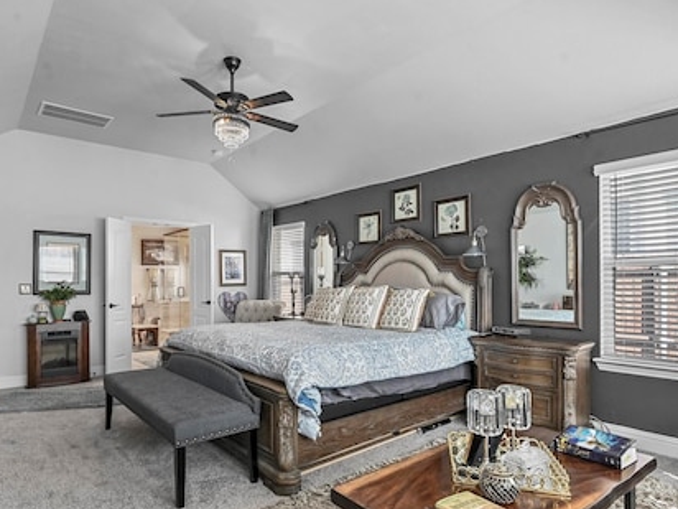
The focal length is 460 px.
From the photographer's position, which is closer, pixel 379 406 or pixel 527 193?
pixel 379 406

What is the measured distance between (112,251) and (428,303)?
404cm

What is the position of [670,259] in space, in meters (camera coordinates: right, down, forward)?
(2.39, 0.05, 3.57)

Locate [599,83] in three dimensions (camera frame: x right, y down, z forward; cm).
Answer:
(186, -121, 359)

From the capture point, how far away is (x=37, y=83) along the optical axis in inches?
164

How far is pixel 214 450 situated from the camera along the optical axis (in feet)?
10.7

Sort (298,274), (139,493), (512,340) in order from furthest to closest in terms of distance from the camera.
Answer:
(298,274)
(512,340)
(139,493)

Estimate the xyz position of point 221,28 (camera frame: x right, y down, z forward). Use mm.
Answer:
(-843, -1581, 3327)

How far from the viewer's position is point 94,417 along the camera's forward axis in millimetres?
3956

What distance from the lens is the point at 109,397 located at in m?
3.65

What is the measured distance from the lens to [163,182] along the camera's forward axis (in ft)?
21.5

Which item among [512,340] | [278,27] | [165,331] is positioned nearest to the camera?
[278,27]

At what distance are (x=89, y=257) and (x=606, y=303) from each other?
227 inches

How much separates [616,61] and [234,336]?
11.0ft

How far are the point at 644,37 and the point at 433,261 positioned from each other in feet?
8.16

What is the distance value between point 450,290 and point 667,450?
2099 millimetres

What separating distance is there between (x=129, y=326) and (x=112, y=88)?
10.1 ft

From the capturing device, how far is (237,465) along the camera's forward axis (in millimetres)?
3022

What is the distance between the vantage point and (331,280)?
6.26 meters

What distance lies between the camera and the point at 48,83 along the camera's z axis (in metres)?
4.16

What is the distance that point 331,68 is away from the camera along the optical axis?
4006 millimetres

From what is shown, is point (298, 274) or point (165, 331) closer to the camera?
point (298, 274)
